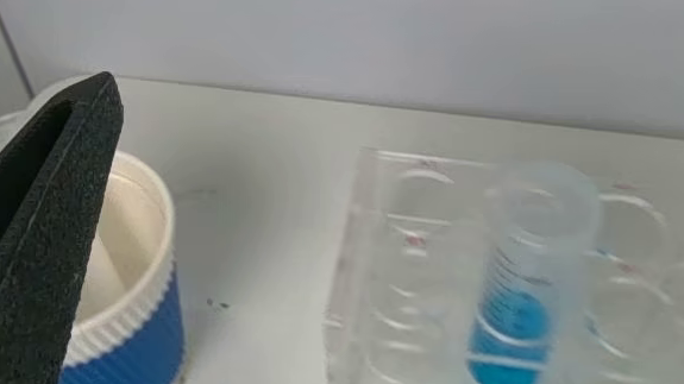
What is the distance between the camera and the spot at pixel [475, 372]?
28.5 centimetres
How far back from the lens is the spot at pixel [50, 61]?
44.1 centimetres
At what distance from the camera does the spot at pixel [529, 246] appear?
34.1 centimetres
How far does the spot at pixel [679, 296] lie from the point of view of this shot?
33.2 centimetres
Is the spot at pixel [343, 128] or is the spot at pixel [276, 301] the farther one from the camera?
the spot at pixel [343, 128]
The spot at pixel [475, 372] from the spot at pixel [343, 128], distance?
17.1 centimetres
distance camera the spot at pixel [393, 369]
32.3 centimetres
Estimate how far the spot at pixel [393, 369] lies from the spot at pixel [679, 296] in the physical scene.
12.8 centimetres
